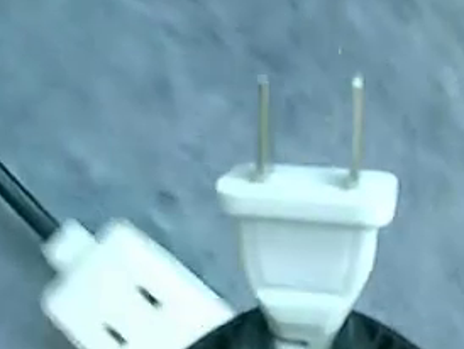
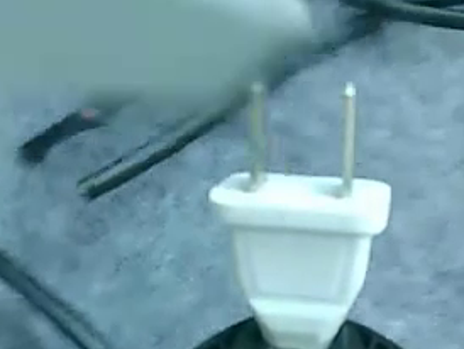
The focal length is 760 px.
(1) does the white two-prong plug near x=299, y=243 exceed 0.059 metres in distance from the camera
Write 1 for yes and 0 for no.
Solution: 1
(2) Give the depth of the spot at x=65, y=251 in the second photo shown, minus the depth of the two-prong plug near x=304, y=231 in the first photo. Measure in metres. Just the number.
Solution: 0.076
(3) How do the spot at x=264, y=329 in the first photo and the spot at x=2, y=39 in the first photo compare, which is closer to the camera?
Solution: spot at x=264, y=329 in the first photo
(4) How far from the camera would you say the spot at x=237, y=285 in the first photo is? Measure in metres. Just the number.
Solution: 0.206
